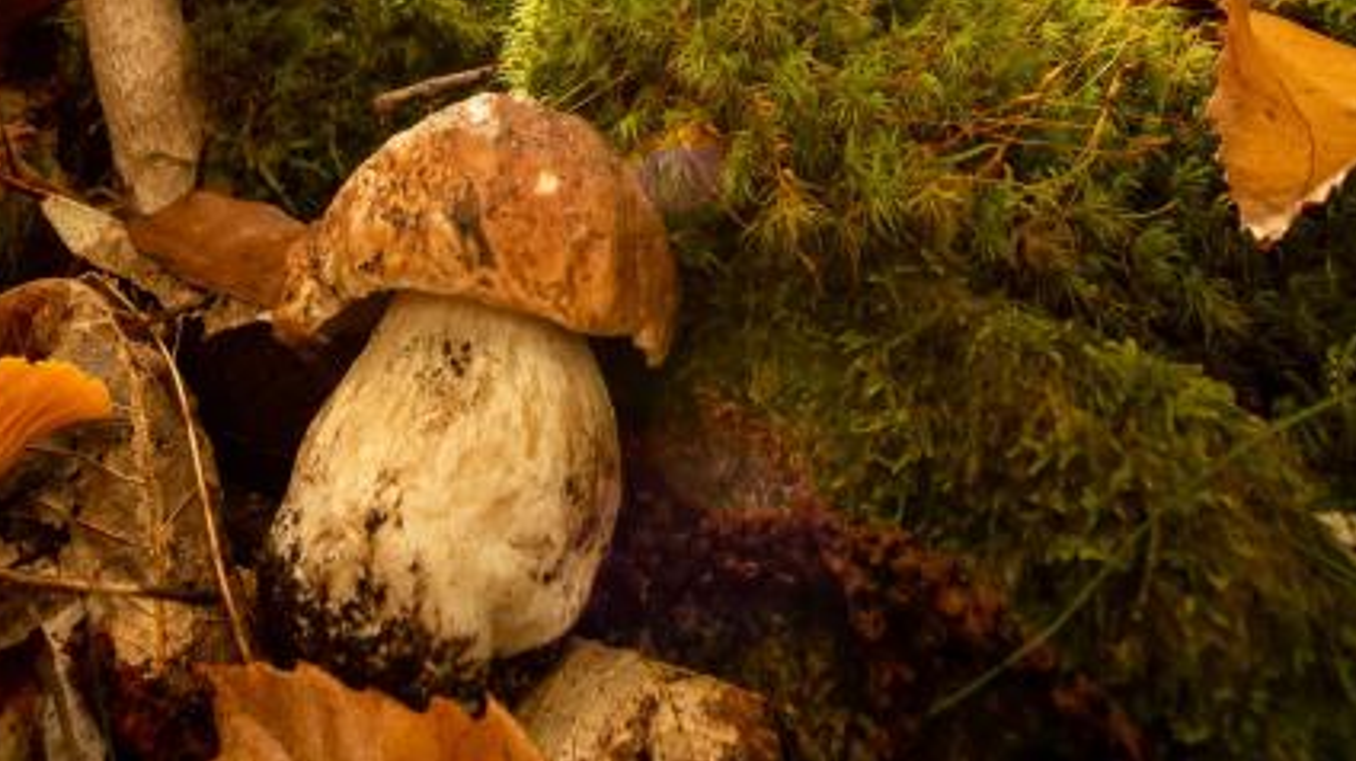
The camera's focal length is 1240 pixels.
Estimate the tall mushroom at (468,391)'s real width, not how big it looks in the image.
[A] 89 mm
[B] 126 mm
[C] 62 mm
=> [C] 62 mm
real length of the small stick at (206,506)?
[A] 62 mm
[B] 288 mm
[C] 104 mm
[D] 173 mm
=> [A] 62 mm
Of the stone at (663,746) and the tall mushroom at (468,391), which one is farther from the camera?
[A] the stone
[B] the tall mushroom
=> [B] the tall mushroom
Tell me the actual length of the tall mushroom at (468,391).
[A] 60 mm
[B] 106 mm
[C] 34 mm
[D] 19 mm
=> [B] 106 mm
